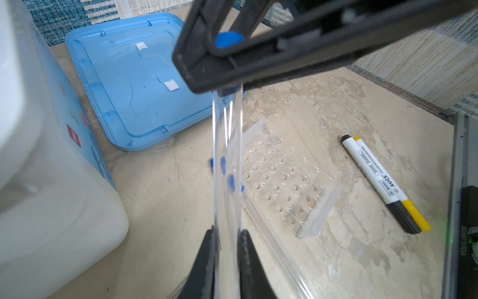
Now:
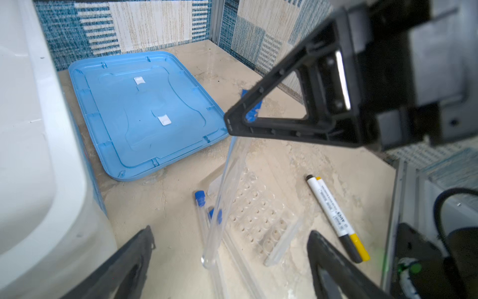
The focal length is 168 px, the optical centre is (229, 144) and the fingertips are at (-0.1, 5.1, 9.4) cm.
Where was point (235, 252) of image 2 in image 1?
[261, 223]
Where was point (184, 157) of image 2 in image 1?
[195, 123]
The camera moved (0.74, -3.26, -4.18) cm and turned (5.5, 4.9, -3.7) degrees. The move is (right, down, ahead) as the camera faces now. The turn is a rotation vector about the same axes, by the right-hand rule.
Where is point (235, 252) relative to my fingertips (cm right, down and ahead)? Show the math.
Same point in image 1: (261, 223)
Lens distortion: small
Without the rotation = (261, 223) rotated by (-5.5, -4.9, 3.7) degrees = (242, 244)
Shift in y = 244 - 252 = -8 px, too small to triangulate
Depth by eye ≈ 24.1 cm
Right of the camera ≈ 0.9 cm
Down from the camera ≈ 14.5 cm
From the fingertips = (right, down, depth) - fingertips = (0.9, 14.5, 24.1) - (-0.1, 5.1, 9.4) = (1.0, 9.4, 14.7) cm
Between the fingers? no
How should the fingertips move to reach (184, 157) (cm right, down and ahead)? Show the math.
Same point in image 1: (195, 123)
Lens distortion: small, but non-square pixels can throw off triangulation
Depth by eye ≈ 30.4 cm
Right of the camera = (x - centre x) × depth / focal length = (184 - 229) × 30.4 / 168 = -8.1 cm
Down from the camera = (y - centre y) × depth / focal length = (157 - 144) × 30.4 / 168 = 2.4 cm
From the fingertips = (right, down, depth) - fingertips = (-8.1, 2.4, 30.4) - (-0.1, 5.1, 9.4) = (-8.0, -2.7, 21.0) cm
Between the fingers? no
